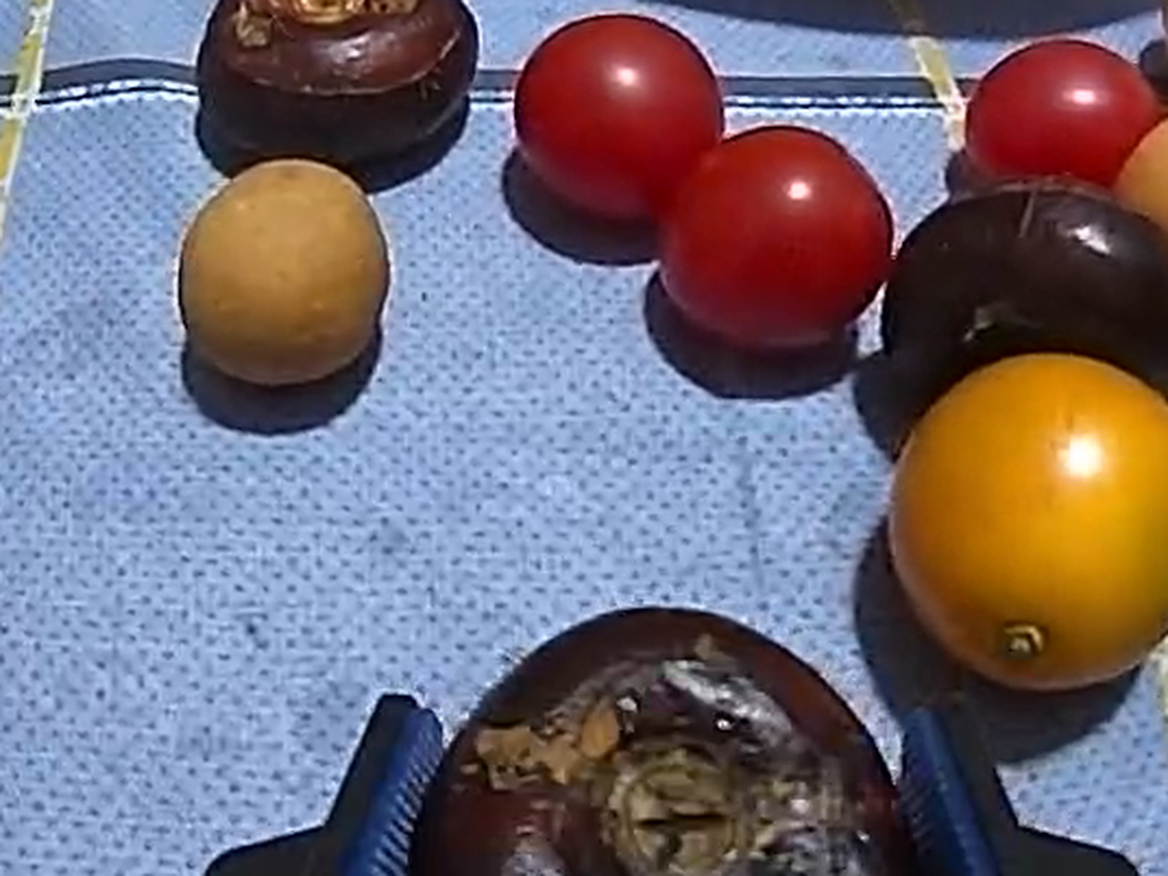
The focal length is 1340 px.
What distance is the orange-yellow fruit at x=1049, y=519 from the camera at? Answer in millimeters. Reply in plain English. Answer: I'd estimate 137 mm.
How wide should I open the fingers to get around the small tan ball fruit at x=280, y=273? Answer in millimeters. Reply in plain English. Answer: 27 mm
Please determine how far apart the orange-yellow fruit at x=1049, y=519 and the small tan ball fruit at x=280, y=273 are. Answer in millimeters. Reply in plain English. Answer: 94 mm
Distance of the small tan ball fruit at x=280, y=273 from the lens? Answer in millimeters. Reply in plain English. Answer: Looks like 159 mm.
